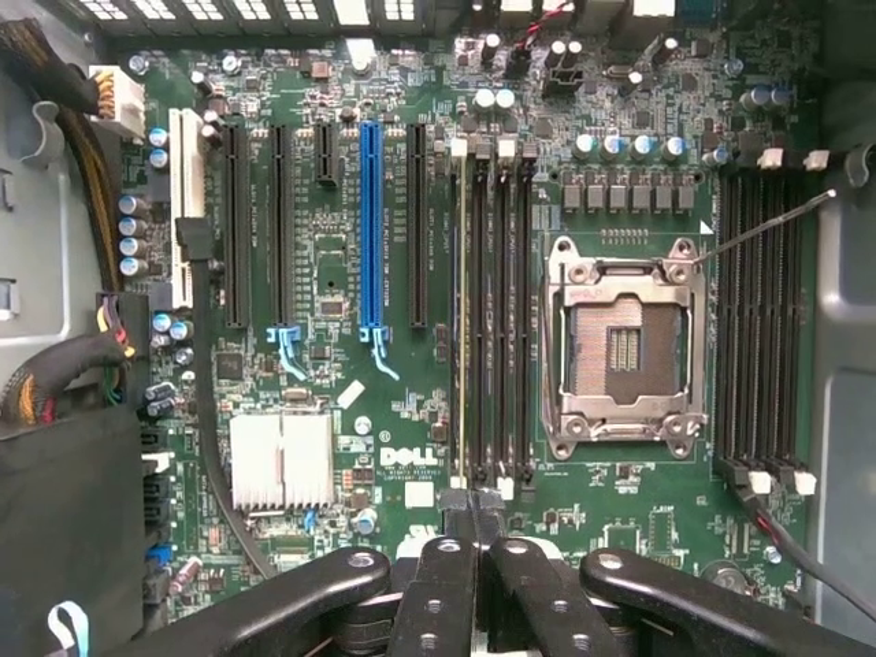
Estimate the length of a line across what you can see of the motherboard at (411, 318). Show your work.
Actual span ≈ 30.7 cm
Endpoints: (154, 323), (811, 311)
Span in the image = √((811 − 154)² + (323 − 311)²) = 657 px
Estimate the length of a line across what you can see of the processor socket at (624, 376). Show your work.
Actual span ≈ 8.5 cm
Endpoints: (624, 259), (624, 441)
Span in the image = 441 − 259 = 182 px
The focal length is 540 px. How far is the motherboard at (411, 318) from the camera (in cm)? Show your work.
Distance from the camera = focal length × actual span ÷ span in the image = 540 × 30.7 ÷ 657 = 25.2 cm
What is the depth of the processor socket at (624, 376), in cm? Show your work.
Distance from the camera = focal length × actual span ÷ span in the image = 540 × 8.5 ÷ 182 = 25.2 cm
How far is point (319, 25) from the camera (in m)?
0.238
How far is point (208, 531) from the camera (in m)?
0.256
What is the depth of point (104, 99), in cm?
22.1
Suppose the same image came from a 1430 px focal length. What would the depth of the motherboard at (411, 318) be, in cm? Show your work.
Distance from the camera = focal length × actual span ÷ span in the image = 1430 × 30.7 ÷ 657 = 66.8 cm
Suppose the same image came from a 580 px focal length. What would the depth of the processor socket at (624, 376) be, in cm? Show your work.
Distance from the camera = focal length × actual span ÷ span in the image = 580 × 8.5 ÷ 182 = 27.1 cm
